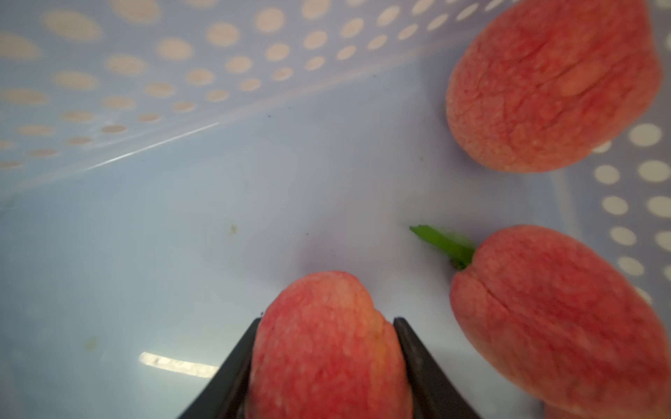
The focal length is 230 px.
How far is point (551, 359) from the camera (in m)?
0.07
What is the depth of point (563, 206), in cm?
12.5
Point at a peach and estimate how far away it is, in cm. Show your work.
Position in the image: (327, 358)
Edges: (254, 345), (399, 345)
Apparent size = 399 - 254 = 145 px
Real size ≈ 4.5 cm
Depth = focal length × real size / apparent size = 230 × 4.5 / 145 = 7.1 cm
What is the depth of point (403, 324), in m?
0.09
